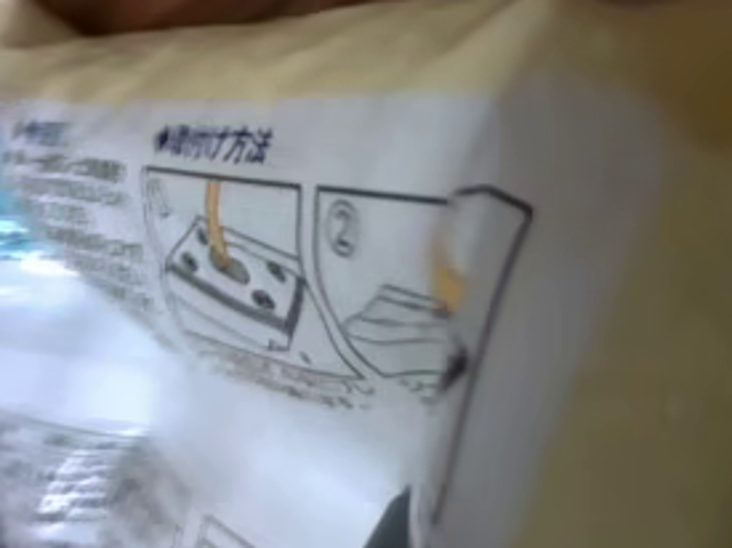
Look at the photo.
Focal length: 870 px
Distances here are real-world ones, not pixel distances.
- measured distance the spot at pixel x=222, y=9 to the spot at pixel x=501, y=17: 5.9 cm
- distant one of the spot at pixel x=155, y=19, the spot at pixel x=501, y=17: the spot at pixel x=155, y=19
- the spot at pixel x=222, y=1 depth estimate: 16.1 cm
